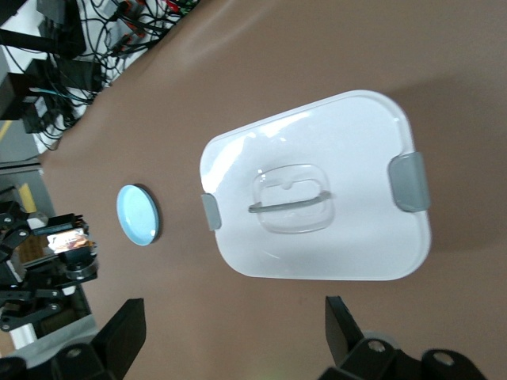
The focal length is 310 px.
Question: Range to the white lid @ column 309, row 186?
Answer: Close to 0.413 m.

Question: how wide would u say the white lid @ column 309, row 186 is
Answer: Looks like 0.236 m.

